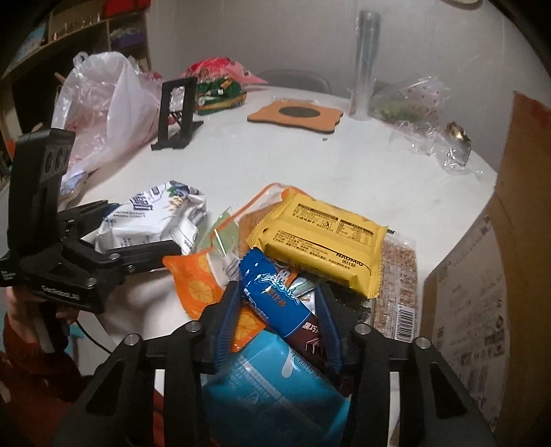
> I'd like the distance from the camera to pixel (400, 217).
About 221 millimeters from the camera.
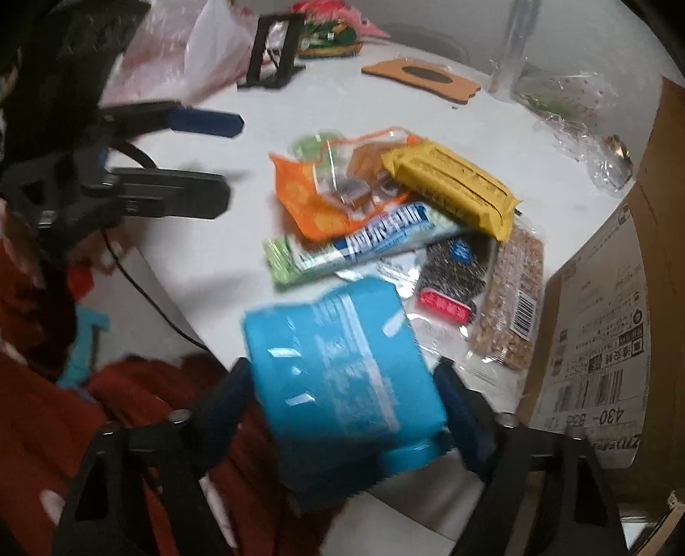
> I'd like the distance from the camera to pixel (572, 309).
About 112 millimeters from the camera.
